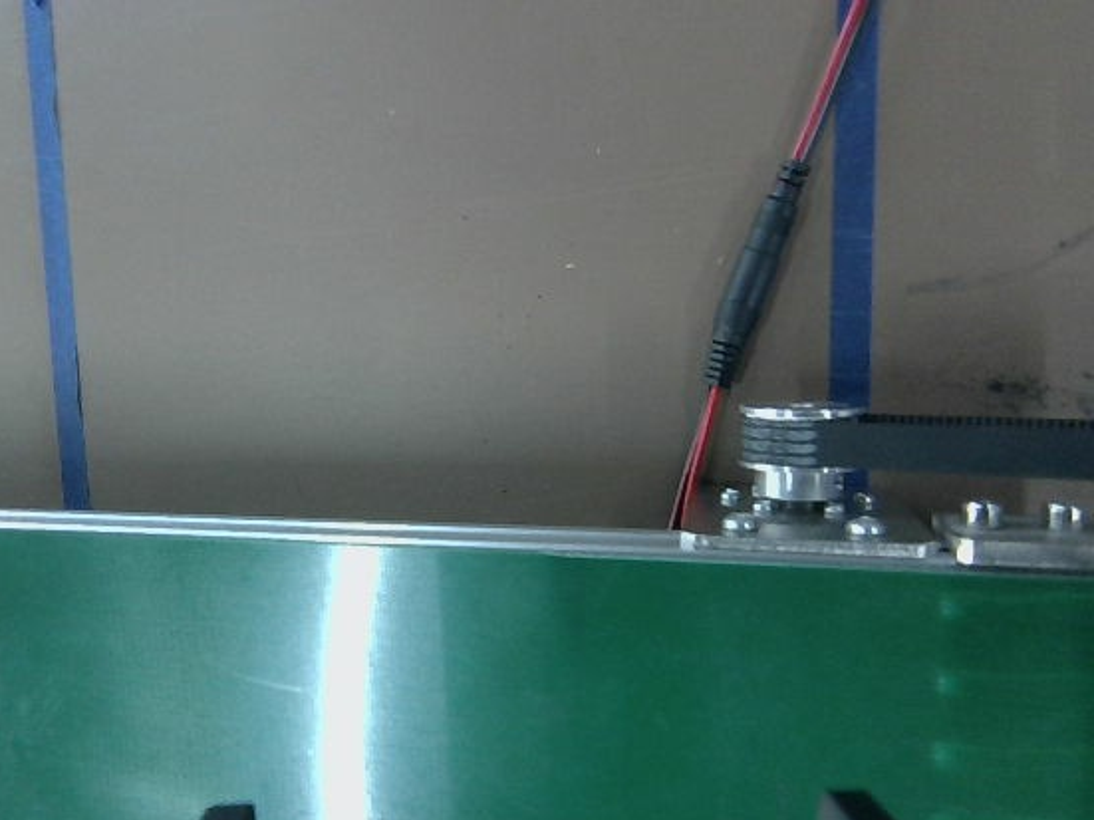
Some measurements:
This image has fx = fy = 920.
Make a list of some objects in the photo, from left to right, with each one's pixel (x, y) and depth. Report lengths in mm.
blue tape strip: [70, 392]; 307 mm
red cable black connector: [751, 282]; 239 mm
blue tape strip: [856, 100]; 233 mm

